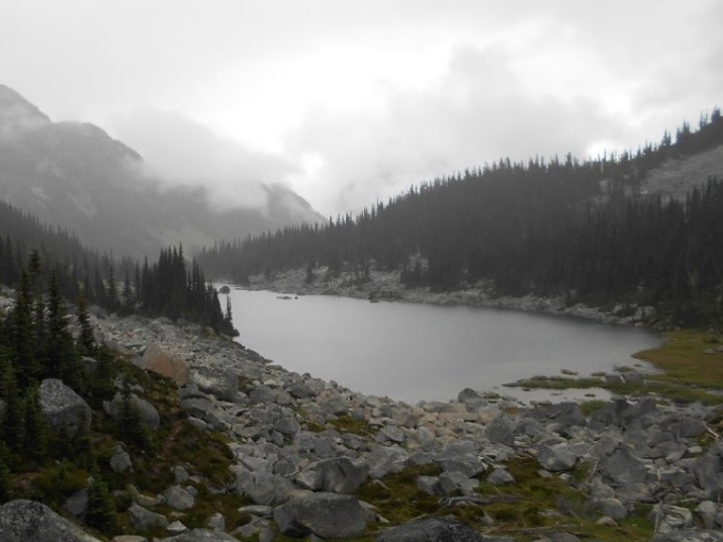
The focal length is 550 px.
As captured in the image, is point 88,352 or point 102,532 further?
point 88,352

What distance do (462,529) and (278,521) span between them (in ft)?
30.0

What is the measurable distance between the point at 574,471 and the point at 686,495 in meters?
5.64

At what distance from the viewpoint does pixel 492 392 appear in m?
57.9

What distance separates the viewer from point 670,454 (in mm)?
30703

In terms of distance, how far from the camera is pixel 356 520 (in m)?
17.7

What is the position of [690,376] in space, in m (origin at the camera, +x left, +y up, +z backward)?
(-36.03, -11.81, -64.99)

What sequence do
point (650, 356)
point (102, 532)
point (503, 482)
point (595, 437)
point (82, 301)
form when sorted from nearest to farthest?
point (102, 532)
point (503, 482)
point (82, 301)
point (595, 437)
point (650, 356)

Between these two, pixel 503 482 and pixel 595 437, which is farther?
pixel 595 437

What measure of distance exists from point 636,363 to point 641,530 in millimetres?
60271

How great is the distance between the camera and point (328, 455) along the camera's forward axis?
2568 centimetres

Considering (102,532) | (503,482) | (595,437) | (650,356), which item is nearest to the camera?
(102,532)

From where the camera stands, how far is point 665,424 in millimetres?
37048

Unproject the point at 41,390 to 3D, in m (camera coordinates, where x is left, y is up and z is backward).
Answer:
(11.56, -4.36, -18.67)

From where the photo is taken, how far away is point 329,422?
35.6 m

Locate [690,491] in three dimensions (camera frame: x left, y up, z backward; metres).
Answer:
(-13.43, -9.17, -24.21)

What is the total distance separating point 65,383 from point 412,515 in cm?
1435

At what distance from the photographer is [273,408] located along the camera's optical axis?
33.1m

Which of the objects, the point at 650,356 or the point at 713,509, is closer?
the point at 713,509

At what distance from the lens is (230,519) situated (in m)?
17.8

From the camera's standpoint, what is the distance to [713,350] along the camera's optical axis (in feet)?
266

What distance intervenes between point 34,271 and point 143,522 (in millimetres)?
19996

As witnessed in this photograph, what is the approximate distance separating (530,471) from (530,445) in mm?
6226
